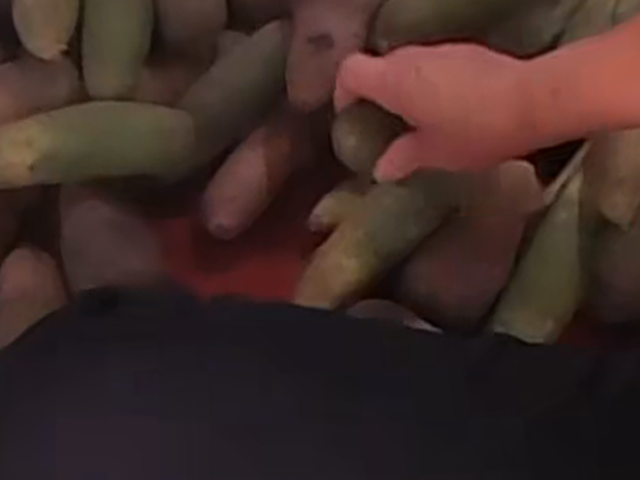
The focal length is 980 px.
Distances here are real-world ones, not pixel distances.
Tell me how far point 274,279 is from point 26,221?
200mm

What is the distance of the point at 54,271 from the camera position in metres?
0.711

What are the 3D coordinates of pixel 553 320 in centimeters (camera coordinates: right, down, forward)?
(17.2, 6.1, 75.6)

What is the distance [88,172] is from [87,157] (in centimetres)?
1.5

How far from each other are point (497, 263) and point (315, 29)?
0.732 feet

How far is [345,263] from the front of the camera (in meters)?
0.745

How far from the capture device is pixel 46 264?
0.713 metres

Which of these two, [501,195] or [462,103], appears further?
[501,195]

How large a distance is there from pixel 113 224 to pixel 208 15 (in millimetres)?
217

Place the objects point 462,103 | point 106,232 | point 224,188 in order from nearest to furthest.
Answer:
point 462,103 < point 106,232 < point 224,188

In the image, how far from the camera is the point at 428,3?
0.780 metres

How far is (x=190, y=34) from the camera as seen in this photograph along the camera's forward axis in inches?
32.99

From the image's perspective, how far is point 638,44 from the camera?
1.524ft

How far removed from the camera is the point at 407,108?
0.586 meters

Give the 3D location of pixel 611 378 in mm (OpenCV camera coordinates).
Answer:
(101, 49, 357)

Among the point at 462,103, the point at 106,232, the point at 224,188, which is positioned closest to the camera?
the point at 462,103

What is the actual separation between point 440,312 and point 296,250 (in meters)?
0.138

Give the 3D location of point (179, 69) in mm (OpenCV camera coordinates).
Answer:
(-119, -144, 841)

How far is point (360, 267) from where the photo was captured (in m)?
0.744

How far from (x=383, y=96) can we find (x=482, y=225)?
0.196m

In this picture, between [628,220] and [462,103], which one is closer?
[462,103]

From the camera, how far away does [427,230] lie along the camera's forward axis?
0.753 meters
